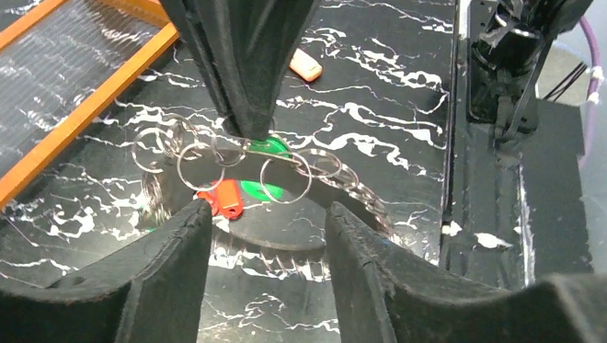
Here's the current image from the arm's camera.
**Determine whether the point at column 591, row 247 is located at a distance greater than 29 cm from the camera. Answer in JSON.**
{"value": true}

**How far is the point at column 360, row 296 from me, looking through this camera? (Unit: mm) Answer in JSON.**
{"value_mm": 90}

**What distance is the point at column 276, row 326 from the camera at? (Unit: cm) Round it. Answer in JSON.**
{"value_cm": 32}

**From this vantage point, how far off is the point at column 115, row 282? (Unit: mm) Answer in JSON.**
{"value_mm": 69}

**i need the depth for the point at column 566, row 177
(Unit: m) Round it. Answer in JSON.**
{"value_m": 0.40}

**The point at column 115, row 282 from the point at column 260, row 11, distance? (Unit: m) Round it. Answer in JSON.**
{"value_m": 0.11}

